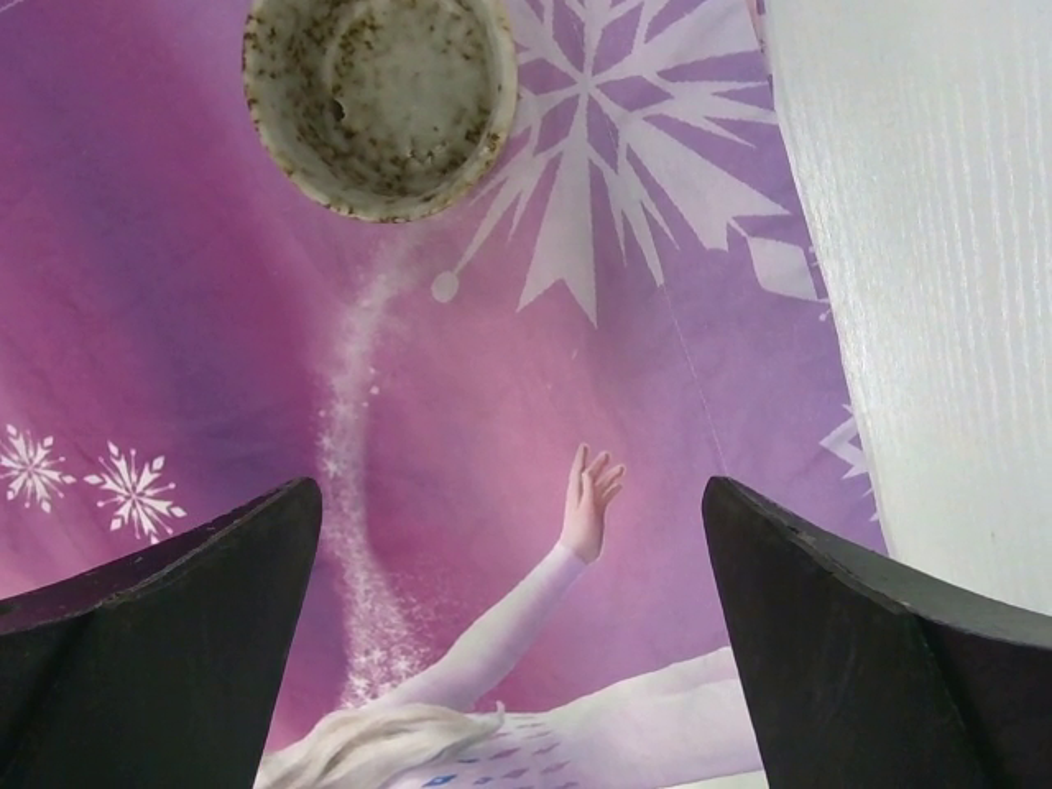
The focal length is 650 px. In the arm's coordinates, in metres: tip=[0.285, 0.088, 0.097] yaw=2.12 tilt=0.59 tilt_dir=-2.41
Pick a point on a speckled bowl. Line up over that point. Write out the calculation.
Speckled bowl: at (382, 99)
Spot straight below the gripper: (539, 392)
Offset right in the image ≈ -0.050 m
Offset up in the image ≈ 0.093 m
Image right, in the arm's axes = (cos(yaw), sin(yaw)) = (cos(2.12), sin(2.12)) = (-0.522, 0.853)
Image up, in the arm's axes = (-sin(yaw), cos(yaw)) = (-0.853, -0.522)
Move = offset right × image right + offset up × image up = -0.050 × (-0.522, 0.853) + 0.093 × (-0.853, -0.522) = (-0.053, -0.091) m
Target = tip + move = (0.285, 0.088) + (-0.053, -0.091) = (0.232, -0.003) m
Length of the move = √((-0.053)² + (-0.091)²) = 0.105 m
Already lined up (within 0.02 m)? 0.105 ≥ 0.02, so no
